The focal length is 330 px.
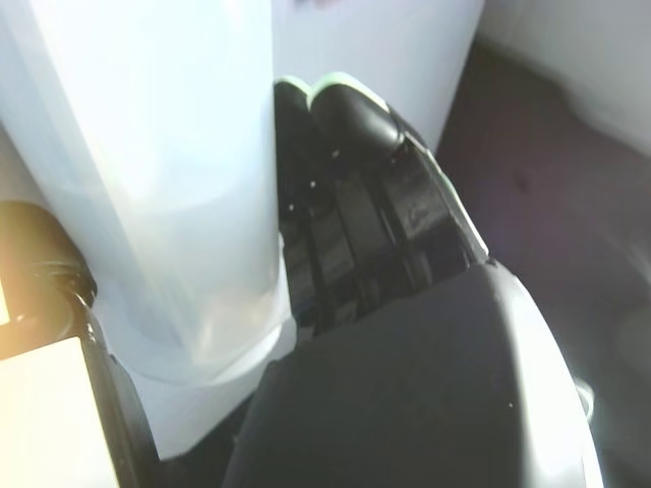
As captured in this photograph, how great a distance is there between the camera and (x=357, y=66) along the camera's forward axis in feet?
0.806

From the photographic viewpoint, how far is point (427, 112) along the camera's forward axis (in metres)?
0.405

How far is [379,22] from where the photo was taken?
23.2 cm

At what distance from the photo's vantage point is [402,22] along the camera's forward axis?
251 millimetres

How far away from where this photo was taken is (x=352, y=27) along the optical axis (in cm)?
21.5

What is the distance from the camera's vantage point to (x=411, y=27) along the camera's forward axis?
26.6 cm

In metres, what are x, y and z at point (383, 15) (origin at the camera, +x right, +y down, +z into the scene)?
(0.028, -0.167, 0.231)

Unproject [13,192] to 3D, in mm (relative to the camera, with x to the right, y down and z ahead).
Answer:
(-132, -24, 128)

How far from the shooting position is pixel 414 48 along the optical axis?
0.951 ft

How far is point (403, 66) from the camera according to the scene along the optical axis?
11.64 inches

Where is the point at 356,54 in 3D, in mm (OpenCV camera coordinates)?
(9, -142, 235)

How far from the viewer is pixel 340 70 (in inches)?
9.19
